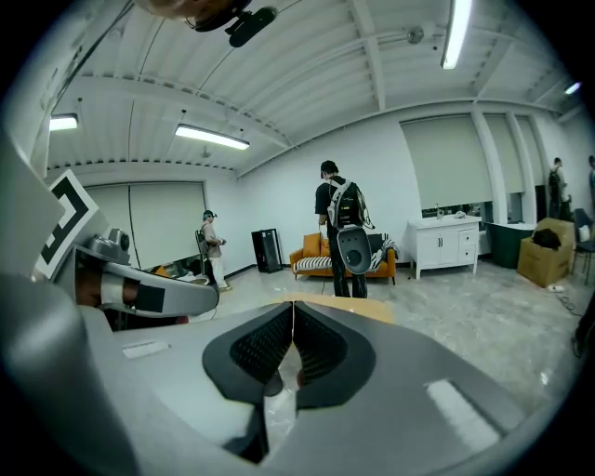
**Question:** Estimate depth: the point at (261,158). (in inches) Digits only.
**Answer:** 123.1

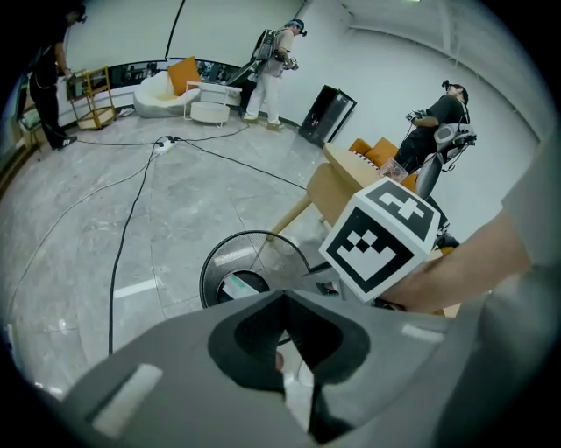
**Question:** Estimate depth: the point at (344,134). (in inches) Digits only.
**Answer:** 78.6

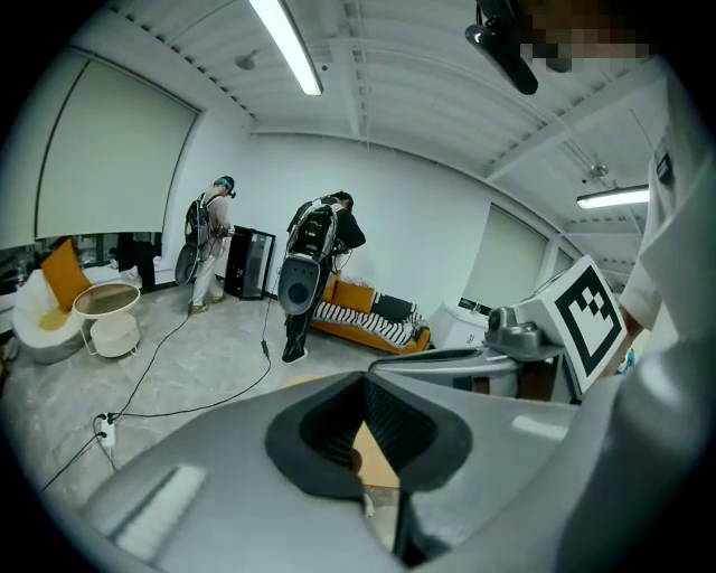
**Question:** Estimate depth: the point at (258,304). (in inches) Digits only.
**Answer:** 89.6

